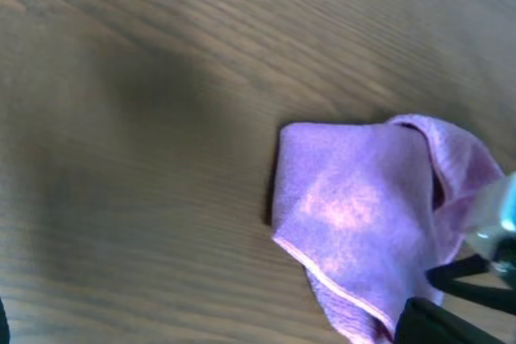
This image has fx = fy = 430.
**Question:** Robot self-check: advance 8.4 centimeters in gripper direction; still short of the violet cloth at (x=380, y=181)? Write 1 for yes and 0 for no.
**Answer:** 1

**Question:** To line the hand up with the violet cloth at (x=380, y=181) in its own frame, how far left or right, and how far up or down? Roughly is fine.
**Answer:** 13 centimeters right and 7 centimeters down

